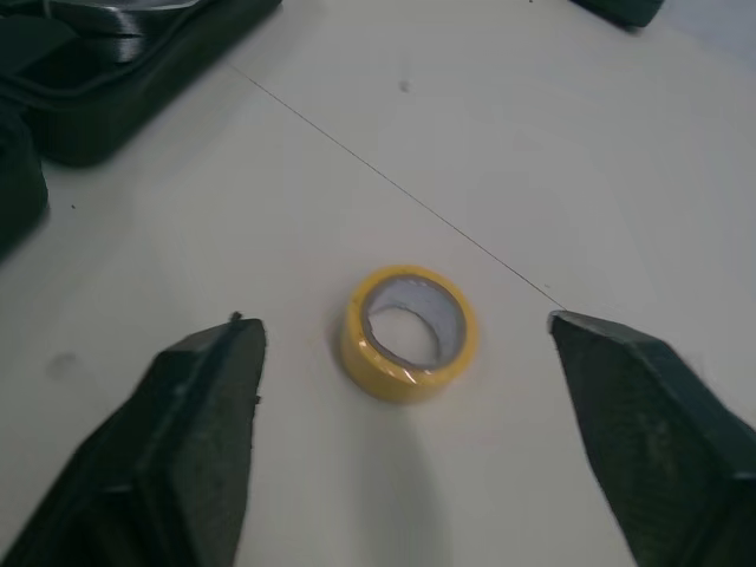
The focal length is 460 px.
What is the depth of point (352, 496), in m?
0.130
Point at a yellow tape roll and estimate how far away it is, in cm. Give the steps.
Location: (410, 288)
Endpoints: (356, 382), (453, 285)
Size in pixels = √((453 - 356)² + (382 - 285)²) = 137 px
Actual size ≈ 4.9 cm
Distance = focal length × actual size / size in pixels = 460 × 4.9 / 137 = 16.5 cm
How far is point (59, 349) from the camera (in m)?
0.132
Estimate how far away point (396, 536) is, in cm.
12.6
